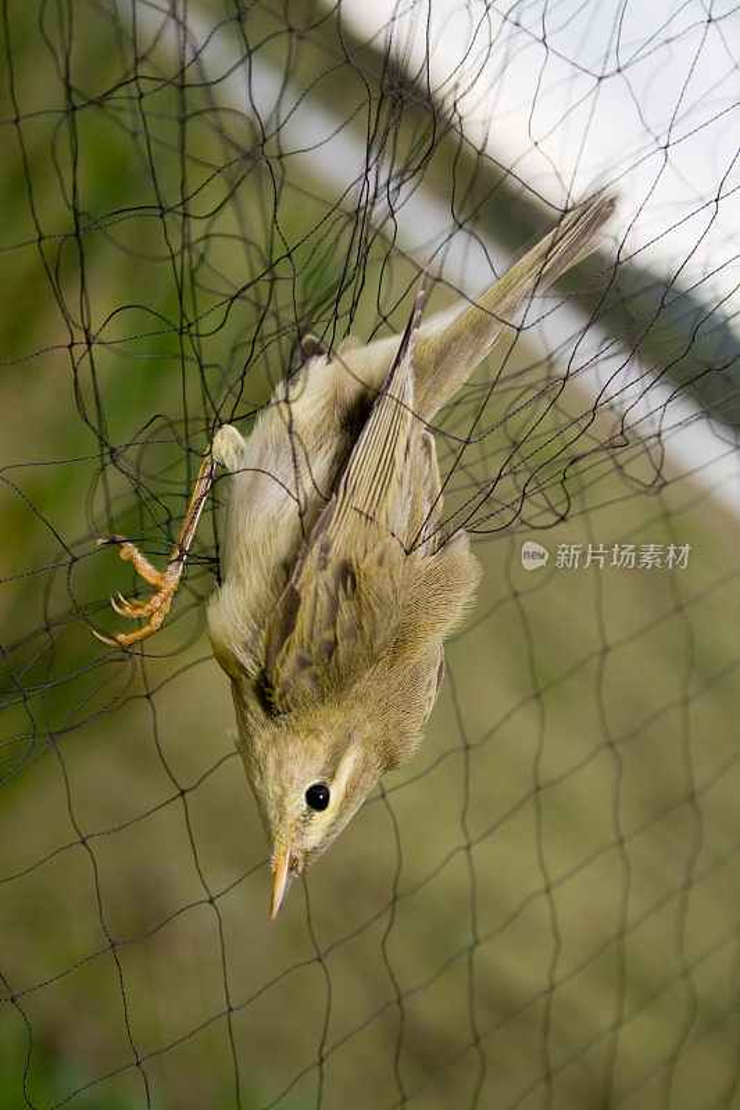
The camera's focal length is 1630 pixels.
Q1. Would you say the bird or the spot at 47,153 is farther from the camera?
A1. spot at 47,153

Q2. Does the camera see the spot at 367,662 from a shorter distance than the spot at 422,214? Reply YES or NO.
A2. YES

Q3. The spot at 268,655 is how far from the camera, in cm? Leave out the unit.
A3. 22.5

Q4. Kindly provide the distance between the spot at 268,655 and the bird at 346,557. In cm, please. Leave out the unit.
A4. 1.7

